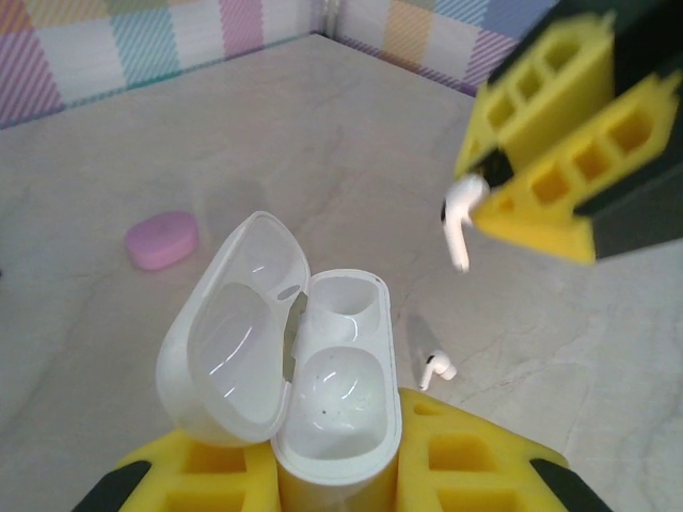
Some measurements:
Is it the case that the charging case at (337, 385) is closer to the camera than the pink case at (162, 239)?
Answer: yes
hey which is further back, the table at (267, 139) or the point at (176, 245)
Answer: table at (267, 139)
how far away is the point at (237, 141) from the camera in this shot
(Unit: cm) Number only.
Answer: 49.4
